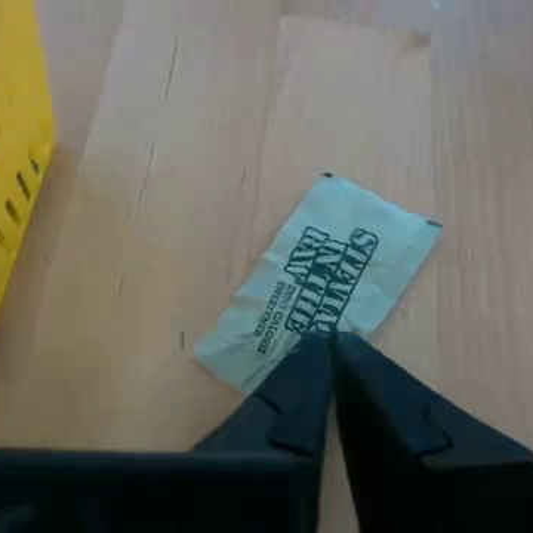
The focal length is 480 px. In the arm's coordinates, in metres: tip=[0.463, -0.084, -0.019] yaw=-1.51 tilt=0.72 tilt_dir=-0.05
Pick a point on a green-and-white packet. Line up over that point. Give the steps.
Green-and-white packet: at (348, 250)
Where the gripper would land: (311, 357)
Offset right in the image: about 0.011 m
Offset up in the image: about 0.027 m
Image right, in the arm's axes = (cos(yaw), sin(yaw)) = (cos(-1.51), sin(-1.51)) = (0.061, -0.998)
Image up, in the arm's axes = (-sin(yaw), cos(yaw)) = (0.998, 0.061)
Move = offset right * image right + offset up * image up = 0.011 * (0.061, -0.998) + 0.027 * (0.998, 0.061) = (0.028, -0.009) m
Goal = tip + move = (0.463, -0.084) + (0.028, -0.009) = (0.491, -0.093) m
Distance to move = sqrt(0.028^2 + (-0.009)^2) = 0.029 m
Lined up to begin with (within 0.02 m)? 0.029 >= 0.02, so no
